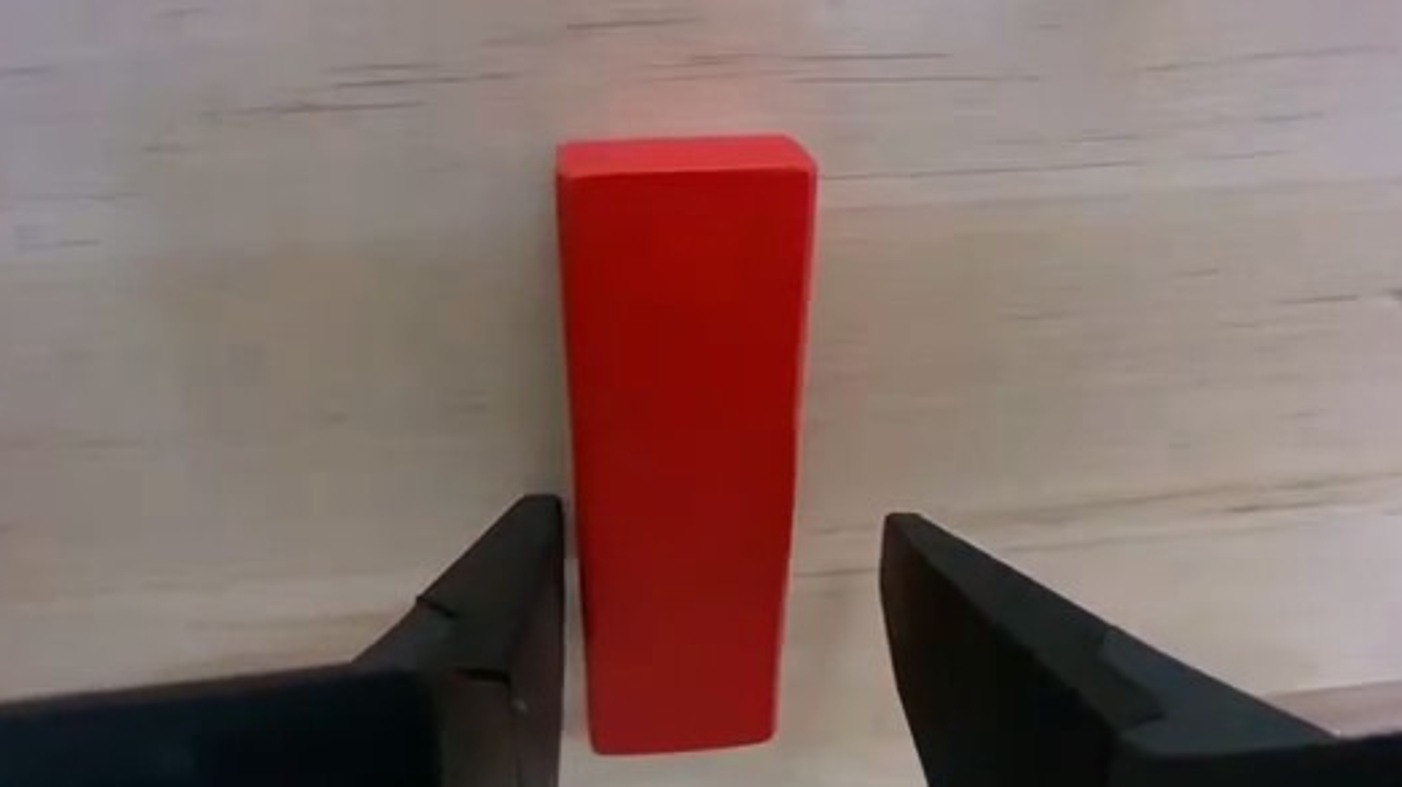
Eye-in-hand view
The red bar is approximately 2.4 cm in width.
